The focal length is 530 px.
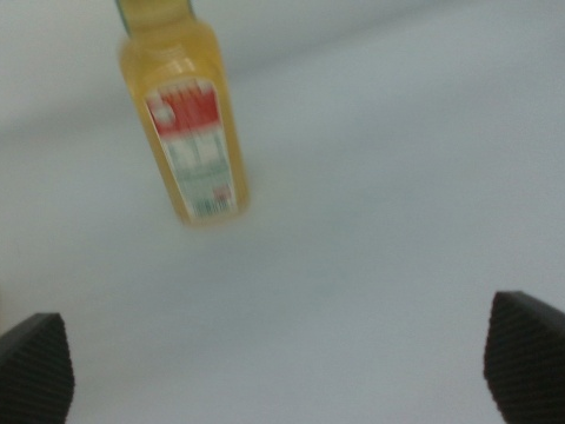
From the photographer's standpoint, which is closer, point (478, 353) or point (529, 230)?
point (478, 353)

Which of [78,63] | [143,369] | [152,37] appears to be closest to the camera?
[152,37]

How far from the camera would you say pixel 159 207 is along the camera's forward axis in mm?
427

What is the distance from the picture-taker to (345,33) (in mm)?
606

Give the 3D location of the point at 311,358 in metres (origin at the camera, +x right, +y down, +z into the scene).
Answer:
(0.018, 0.092, 0.334)

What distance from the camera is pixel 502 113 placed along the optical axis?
45.4 centimetres

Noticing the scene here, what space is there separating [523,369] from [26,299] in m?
0.362

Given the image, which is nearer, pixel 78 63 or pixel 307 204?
pixel 307 204

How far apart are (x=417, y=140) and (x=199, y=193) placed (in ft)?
0.614

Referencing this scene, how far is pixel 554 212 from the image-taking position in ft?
1.259

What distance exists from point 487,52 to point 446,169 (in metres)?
0.163

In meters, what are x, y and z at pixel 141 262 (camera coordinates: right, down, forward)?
(-0.105, 0.037, 0.394)

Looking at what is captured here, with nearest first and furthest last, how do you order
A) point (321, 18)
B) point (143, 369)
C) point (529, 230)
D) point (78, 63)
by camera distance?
1. point (143, 369)
2. point (529, 230)
3. point (78, 63)
4. point (321, 18)

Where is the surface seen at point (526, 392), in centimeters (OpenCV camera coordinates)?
(4.7, 3.5, 10.5)

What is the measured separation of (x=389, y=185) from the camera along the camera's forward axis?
0.416 metres

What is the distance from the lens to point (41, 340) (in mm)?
104

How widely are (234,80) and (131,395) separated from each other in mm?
369

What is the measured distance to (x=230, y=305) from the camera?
363mm

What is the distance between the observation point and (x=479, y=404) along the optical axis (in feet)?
1.009

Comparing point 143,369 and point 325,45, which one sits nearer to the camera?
point 143,369

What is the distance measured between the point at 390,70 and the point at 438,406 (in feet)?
1.037

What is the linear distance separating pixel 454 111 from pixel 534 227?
132 millimetres

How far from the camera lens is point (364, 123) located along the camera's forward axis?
465 millimetres
